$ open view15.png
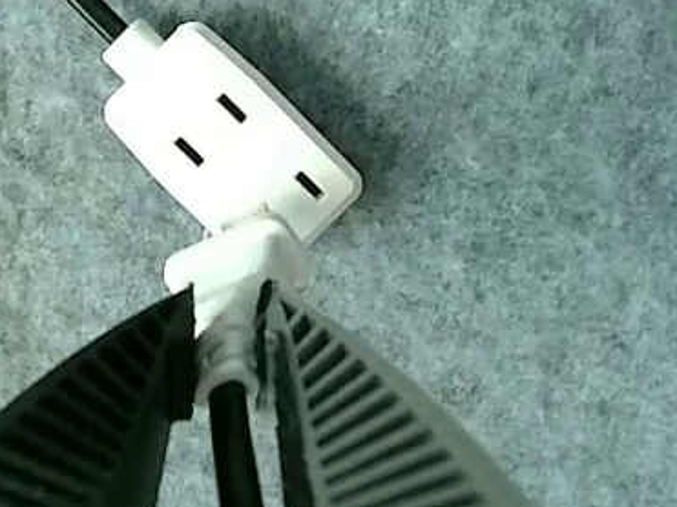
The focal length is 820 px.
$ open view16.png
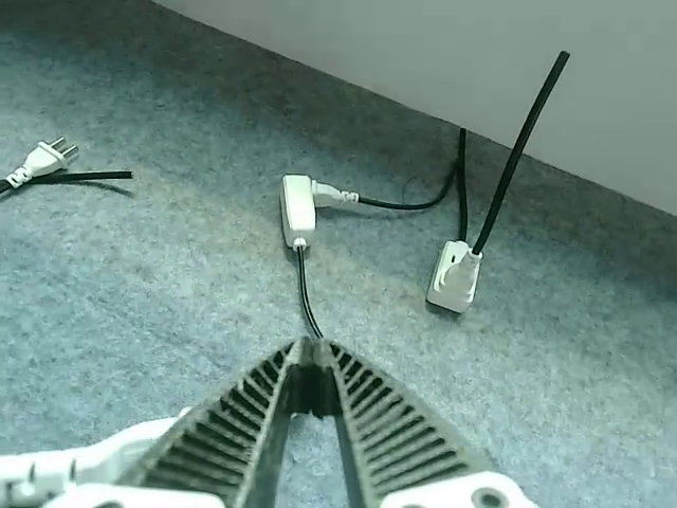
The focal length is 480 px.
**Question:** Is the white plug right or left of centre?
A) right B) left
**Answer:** A

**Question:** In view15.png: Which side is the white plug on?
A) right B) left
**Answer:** B

